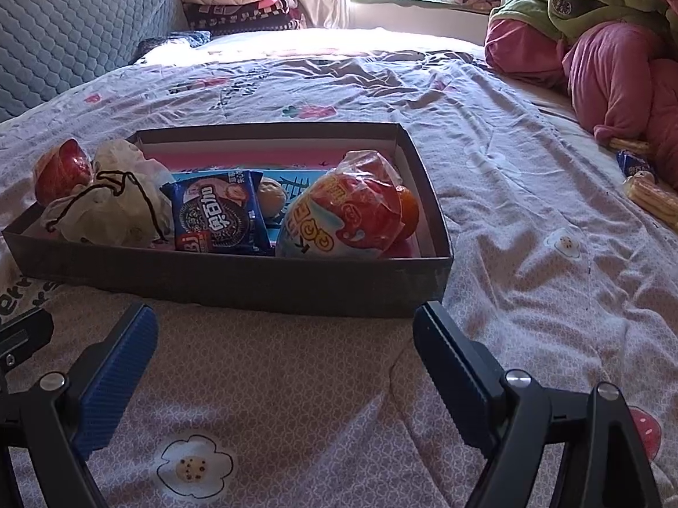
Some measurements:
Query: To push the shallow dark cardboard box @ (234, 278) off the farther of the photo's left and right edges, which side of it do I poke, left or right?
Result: Left.
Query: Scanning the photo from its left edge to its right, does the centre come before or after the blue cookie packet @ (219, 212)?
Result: After.
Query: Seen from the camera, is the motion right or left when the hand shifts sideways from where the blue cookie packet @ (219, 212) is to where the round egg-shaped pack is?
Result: Right.
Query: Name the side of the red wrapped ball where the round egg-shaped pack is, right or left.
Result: Right.
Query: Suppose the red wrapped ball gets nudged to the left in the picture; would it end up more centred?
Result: No.
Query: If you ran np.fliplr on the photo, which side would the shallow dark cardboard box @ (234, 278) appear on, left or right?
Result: Right.
